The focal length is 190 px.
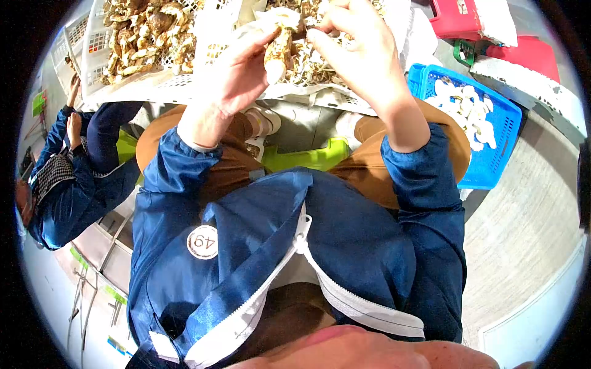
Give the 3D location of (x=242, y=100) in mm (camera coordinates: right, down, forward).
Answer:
(-79, -106, 209)

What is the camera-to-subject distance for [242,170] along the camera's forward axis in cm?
39.1

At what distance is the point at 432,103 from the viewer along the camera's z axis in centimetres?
48.1

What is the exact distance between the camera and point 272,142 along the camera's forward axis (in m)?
0.802

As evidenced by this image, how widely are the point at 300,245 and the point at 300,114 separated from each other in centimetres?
67.9

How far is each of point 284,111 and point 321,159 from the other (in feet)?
0.800

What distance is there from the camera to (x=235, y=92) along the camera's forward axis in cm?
19.2

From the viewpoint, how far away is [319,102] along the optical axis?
38.3cm

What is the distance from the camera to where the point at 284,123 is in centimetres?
75.7

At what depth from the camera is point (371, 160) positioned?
0.372m

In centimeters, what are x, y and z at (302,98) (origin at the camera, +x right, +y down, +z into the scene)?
(-0.8, -18.9, 37.8)

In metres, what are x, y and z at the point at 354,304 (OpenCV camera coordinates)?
(0.027, 0.067, 0.090)

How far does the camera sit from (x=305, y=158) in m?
0.716

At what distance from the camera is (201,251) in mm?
127
